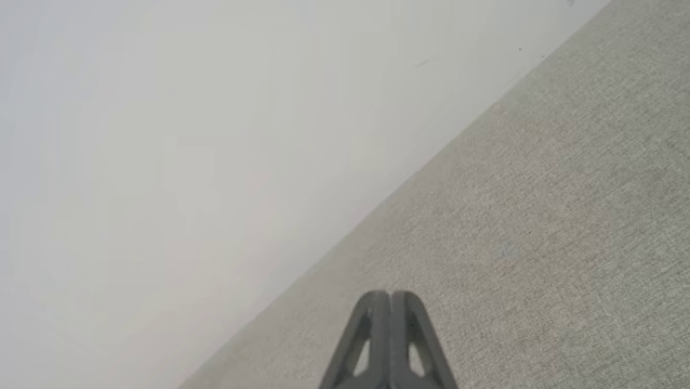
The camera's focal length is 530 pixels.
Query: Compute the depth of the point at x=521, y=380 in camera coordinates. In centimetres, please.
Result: From where the picture was taken, the point at x=521, y=380 is about 21.1 cm away.
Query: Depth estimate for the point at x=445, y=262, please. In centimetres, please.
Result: The range from the camera to the point at x=445, y=262 is 30.7 cm.
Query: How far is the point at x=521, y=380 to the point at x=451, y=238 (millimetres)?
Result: The direct distance between the point at x=521, y=380 and the point at x=451, y=238 works out to 119 mm.
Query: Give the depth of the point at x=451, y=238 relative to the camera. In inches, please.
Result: In this image, the depth of the point at x=451, y=238 is roughly 12.5 in.
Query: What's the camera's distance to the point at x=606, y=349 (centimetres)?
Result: The point at x=606, y=349 lies at roughly 18.9 cm from the camera.
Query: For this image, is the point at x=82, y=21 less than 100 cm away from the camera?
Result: Yes.
